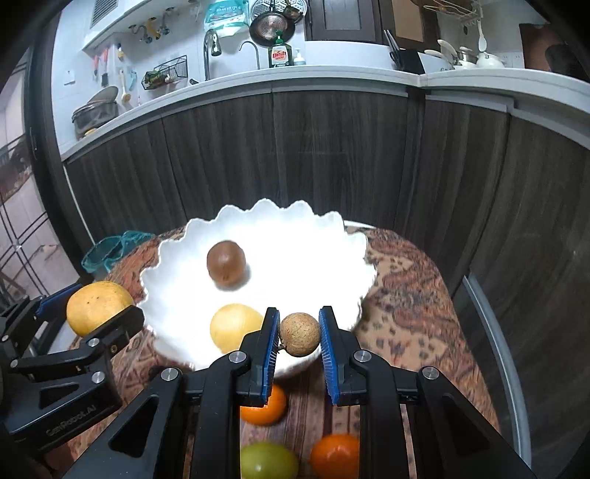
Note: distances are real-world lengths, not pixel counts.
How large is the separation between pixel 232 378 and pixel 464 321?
482 millimetres

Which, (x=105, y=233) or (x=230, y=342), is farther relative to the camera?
(x=105, y=233)

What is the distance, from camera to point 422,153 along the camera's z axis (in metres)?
0.56

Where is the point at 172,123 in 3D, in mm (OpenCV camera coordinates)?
(-423, -441, 590)

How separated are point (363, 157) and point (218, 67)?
95.4 centimetres

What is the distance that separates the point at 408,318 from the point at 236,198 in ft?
2.22

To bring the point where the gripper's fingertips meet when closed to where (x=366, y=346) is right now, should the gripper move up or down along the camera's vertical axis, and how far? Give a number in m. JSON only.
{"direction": "down", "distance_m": 0.065}

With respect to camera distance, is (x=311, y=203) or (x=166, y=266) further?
(x=311, y=203)

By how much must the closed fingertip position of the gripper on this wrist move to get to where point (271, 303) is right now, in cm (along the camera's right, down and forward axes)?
(-3.4, 2.6, 15.0)

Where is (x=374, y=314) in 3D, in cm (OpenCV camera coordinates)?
(9.2, 7.3, 25.9)

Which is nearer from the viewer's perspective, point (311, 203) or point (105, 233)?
point (311, 203)

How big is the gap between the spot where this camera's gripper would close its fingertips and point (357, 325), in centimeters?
14.6

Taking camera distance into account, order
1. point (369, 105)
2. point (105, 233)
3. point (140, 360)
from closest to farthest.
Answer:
point (140, 360), point (369, 105), point (105, 233)

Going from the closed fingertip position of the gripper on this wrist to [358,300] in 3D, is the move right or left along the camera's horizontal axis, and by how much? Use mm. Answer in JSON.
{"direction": "right", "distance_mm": 56}

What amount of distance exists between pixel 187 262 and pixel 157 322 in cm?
11.9

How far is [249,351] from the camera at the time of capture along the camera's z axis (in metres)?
0.08

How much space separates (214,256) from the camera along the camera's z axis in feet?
0.93

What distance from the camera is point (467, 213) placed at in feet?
1.18

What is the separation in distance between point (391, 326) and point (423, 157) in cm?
54.3

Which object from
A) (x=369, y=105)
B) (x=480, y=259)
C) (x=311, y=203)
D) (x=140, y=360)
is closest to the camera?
(x=140, y=360)

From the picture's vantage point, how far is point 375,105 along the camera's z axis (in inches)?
20.49

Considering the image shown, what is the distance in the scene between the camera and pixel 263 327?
3.75 inches

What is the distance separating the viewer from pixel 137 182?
737 millimetres

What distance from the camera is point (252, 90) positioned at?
0.53 metres

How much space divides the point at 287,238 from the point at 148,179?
745 millimetres

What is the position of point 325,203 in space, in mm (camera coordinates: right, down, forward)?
(90, -167, 741)

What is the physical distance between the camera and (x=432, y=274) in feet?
0.98
